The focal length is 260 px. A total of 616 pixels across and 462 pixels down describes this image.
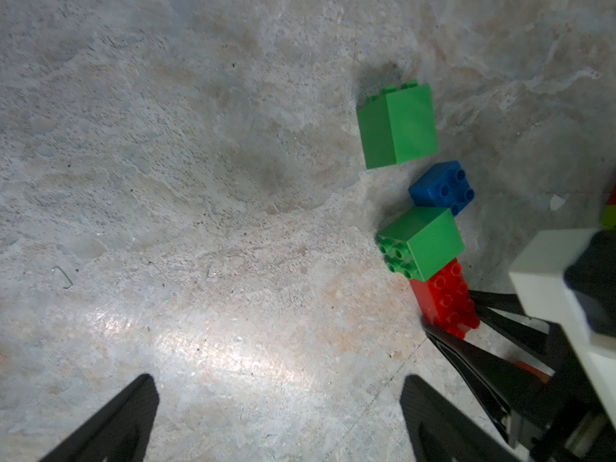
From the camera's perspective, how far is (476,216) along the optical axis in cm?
23.7

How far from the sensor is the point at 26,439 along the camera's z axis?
0.432ft

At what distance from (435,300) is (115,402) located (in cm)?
20.6

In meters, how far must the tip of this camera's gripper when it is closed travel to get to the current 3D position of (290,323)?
0.09

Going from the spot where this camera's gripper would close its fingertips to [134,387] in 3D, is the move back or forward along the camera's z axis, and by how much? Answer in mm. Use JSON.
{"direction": "back", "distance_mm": 18}

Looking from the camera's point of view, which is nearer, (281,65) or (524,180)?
(281,65)

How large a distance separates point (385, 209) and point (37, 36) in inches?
8.84

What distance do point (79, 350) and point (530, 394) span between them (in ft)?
0.87

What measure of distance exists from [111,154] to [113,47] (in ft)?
0.17

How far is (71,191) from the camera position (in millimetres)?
128

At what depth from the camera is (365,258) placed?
0.20 m

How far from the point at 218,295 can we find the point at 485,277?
9.09 inches

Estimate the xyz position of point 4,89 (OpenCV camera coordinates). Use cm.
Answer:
(-15.2, -6.7, 11.3)

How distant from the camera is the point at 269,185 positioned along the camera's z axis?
0.17m

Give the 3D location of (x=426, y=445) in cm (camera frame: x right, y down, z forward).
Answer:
(3.7, 6.3, 8.5)

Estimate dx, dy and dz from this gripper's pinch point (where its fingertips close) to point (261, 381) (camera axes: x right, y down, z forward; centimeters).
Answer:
(-2.3, 4.9, 8.8)

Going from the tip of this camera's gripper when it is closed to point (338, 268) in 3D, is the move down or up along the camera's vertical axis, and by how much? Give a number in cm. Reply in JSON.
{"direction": "up", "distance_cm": 2.6}

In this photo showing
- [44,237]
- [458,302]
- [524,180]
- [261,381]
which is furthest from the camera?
[524,180]

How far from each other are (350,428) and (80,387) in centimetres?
19.7

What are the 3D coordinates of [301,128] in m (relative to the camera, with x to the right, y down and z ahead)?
(-0.005, -0.063, 0.172)

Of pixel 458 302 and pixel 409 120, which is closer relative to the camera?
pixel 409 120

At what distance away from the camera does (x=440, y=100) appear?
211mm

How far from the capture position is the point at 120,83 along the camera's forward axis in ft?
0.43

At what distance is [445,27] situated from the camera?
0.671 ft

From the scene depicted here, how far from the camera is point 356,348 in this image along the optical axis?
0.21 m

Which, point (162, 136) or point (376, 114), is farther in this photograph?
point (376, 114)

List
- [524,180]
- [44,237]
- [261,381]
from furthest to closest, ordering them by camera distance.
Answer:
[524,180]
[261,381]
[44,237]
